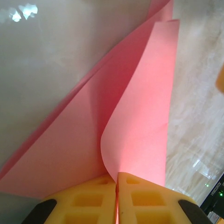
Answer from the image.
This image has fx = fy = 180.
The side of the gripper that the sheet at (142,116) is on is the right.
